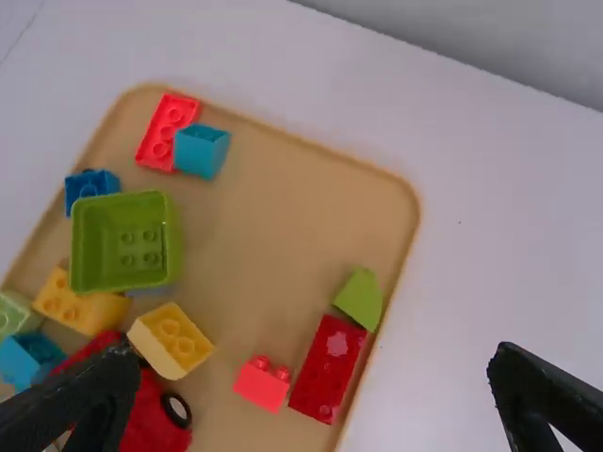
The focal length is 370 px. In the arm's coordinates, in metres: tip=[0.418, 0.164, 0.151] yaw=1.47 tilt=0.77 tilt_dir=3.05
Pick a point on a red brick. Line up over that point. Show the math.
Red brick: at (328, 370)
Spot straight below the gripper: (313, 354)
Offset right in the image ~ 0.010 m
Offset up in the image ~ -0.010 m
Image right, in the arm's axes = (cos(yaw), sin(yaw)) = (cos(1.47), sin(1.47)) = (0.101, 0.995)
Image up, in the arm's axes = (-sin(yaw), cos(yaw)) = (-0.995, 0.101)
Move = offset right * image right + offset up * image up = 0.010 * (0.101, 0.995) + (-0.010) * (-0.995, 0.101) = (0.011, 0.009) m
Goal = tip + move = (0.418, 0.164) + (0.011, 0.009) = (0.429, 0.173) m
Length of the move = sqrt(0.011**2 + 0.009**2) = 0.014 m
Lined up before moving (within 0.02 m)? 0.014 < 0.02, so yes
